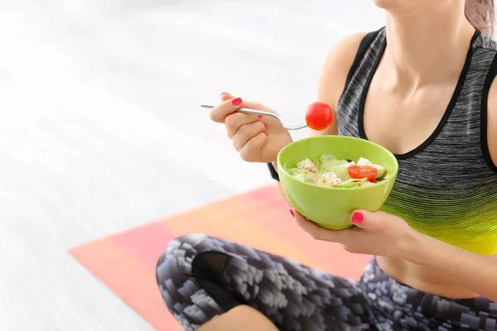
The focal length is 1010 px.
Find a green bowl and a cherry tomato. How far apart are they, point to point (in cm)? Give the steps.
Green bowl: at (330, 197), depth ≈ 118.1 cm
Cherry tomato: at (363, 172), depth ≈ 122.6 cm
Difference in the image plane ≈ 5.2 cm
Depth difference = 122.6 - 118.1 = 4.5 cm
Straight-line distance = sqrt(difference in the image plane^2 + depth difference^2) = sqrt(5.2^2 + 4.5^2) = 6.9 cm
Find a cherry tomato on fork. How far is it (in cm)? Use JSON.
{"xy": [319, 116], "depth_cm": 137.4}
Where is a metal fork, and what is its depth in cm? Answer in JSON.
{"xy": [264, 114], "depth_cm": 138.8}
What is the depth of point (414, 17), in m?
1.314
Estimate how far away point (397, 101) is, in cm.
142.4
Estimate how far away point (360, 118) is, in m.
1.431
